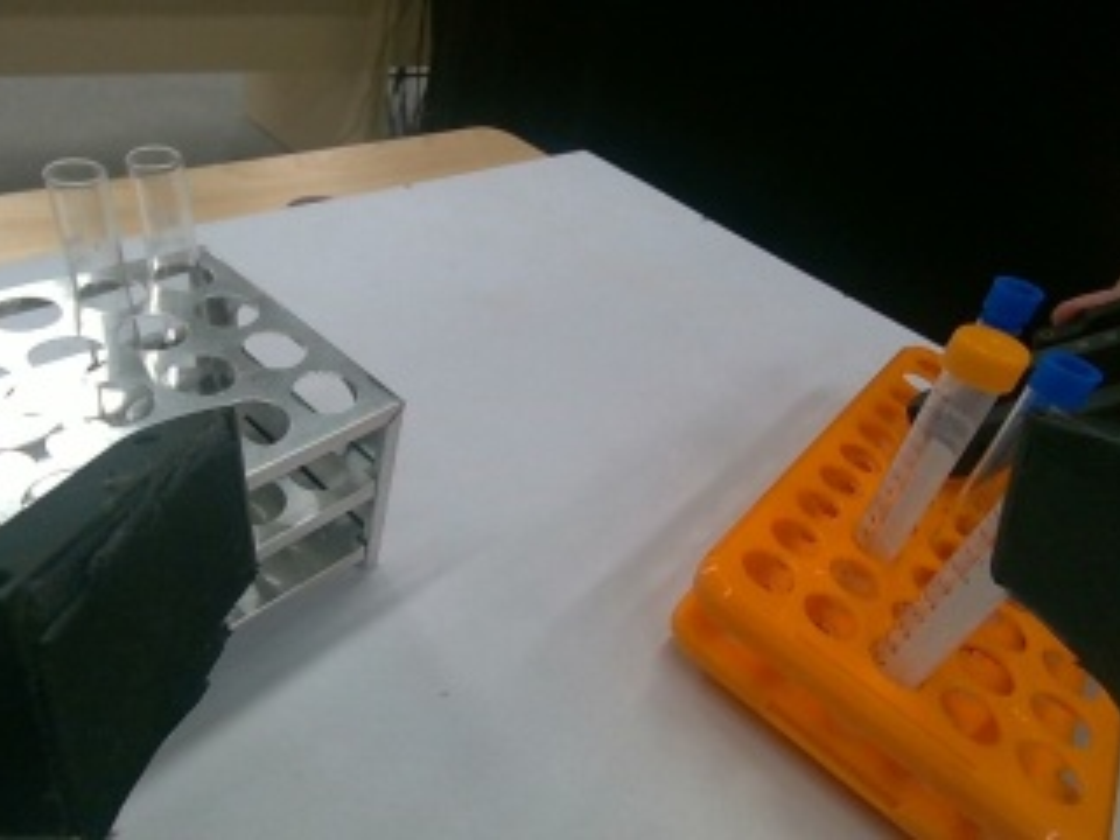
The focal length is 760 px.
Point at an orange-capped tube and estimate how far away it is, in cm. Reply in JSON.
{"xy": [988, 358], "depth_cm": 21.0}
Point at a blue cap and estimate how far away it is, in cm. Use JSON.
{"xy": [1013, 299], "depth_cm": 26.3}
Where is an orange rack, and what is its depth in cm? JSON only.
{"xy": [978, 754], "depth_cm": 20.5}
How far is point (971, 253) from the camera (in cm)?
101.9
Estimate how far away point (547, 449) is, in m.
0.336
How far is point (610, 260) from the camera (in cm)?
49.1
